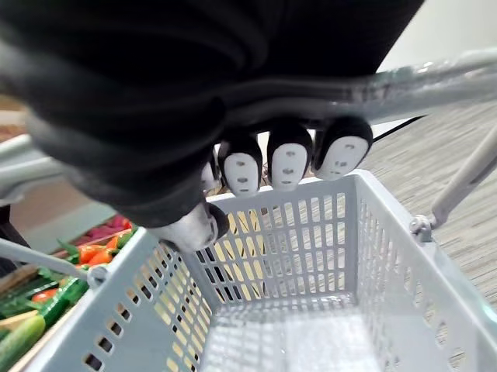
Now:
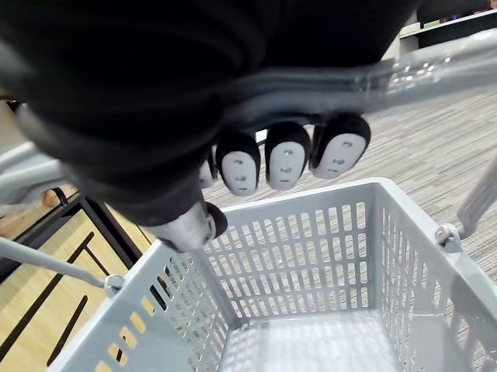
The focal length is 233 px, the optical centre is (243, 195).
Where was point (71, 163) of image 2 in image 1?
on the gripper
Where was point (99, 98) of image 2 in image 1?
on the gripper
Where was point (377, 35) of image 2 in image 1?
on the gripper
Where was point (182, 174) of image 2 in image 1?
on the gripper
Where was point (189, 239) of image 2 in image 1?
on the gripper
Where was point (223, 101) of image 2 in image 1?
on the gripper
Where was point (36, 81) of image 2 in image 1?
on the gripper
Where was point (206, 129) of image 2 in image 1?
on the gripper
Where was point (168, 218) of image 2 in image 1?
on the gripper
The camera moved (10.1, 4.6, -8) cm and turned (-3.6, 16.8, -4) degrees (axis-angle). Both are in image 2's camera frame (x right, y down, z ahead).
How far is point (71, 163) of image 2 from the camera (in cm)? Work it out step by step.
In image 1: it moves with the camera, so can't triangulate
Depth ≈ 5.4 cm
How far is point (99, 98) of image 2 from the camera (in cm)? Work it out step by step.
In image 1: it moves with the camera, so can't triangulate
Depth ≈ 4.5 cm
